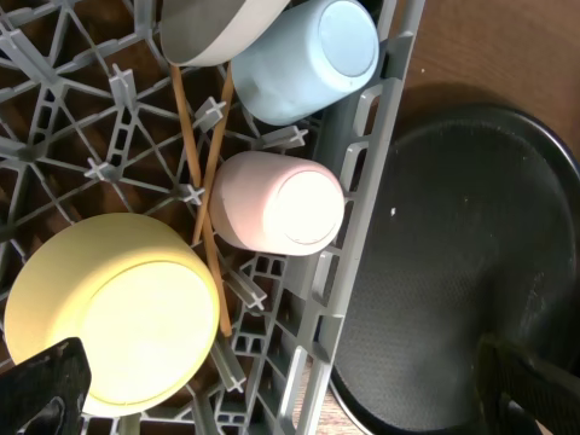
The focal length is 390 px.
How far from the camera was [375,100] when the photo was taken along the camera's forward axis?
11.56 inches

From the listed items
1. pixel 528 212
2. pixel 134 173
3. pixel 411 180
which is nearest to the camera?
pixel 134 173

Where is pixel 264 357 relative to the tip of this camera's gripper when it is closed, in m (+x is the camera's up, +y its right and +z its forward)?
(-0.083, -0.019, 0.232)

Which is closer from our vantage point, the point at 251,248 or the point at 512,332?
the point at 251,248

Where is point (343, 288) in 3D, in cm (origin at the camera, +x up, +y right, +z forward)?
(-4.5, 3.4, 25.2)

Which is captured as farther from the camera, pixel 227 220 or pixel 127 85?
pixel 227 220

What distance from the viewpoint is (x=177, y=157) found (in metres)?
0.295

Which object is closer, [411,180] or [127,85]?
[127,85]

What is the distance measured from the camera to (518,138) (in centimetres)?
42.0

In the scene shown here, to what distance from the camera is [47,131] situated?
0.855 feet

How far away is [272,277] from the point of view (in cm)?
32.5

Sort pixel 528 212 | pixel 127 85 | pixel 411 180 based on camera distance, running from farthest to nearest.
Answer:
pixel 528 212 → pixel 411 180 → pixel 127 85

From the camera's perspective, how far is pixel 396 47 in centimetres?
26.2

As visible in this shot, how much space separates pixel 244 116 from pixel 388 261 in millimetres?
193

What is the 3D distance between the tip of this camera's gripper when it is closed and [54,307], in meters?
0.143

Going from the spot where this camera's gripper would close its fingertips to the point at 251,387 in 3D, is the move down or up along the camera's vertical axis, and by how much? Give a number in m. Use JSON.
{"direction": "down", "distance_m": 0.109}

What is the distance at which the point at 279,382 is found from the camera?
0.996 feet

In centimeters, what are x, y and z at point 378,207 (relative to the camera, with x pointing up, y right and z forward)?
(1.0, 8.3, 37.2)

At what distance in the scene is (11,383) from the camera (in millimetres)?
69

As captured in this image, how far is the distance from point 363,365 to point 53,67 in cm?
35.9

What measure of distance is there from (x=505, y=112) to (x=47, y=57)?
1.317 feet

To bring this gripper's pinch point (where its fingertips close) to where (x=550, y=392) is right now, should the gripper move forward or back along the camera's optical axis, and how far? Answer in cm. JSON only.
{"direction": "back", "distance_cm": 2.5}

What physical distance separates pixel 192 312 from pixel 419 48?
0.321 metres

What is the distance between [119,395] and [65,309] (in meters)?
0.055

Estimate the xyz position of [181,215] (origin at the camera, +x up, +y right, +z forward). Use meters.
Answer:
(0.001, -0.083, 0.301)

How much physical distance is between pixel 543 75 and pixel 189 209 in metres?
0.412

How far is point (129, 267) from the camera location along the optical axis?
198 millimetres
